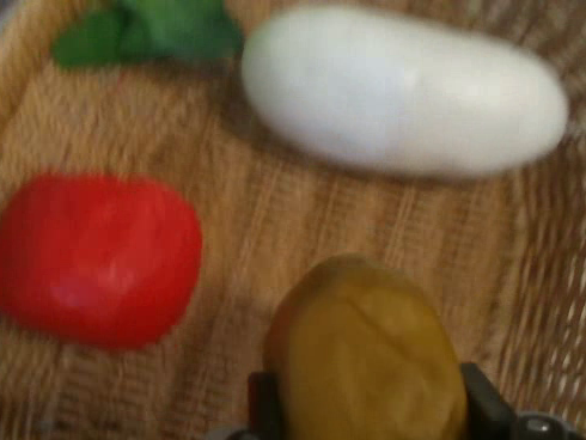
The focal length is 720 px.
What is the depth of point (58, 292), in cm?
24.6
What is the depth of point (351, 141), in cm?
28.5
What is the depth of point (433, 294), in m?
0.298
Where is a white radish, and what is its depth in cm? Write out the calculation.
Pixel: (404, 90)
Edges: (242, 61), (564, 132)
Size in the image = √((564 − 242)² + (132 − 61)²) = 330 px
Physical size ≈ 13.0 cm
Distance = focal length × physical size ÷ size in the image = 720 × 13.0 ÷ 330 = 28.4 cm
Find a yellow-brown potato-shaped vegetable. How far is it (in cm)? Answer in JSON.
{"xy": [366, 384], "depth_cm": 15.8}
